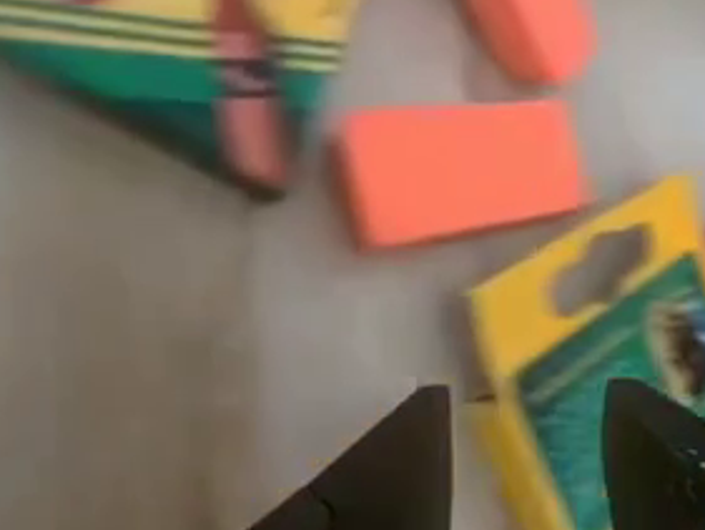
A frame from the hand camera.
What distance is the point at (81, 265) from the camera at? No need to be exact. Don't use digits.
eleven centimetres

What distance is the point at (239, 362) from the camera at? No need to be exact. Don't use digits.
twelve centimetres

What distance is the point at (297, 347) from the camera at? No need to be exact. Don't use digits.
twelve centimetres

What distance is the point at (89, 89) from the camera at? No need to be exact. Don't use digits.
eleven centimetres

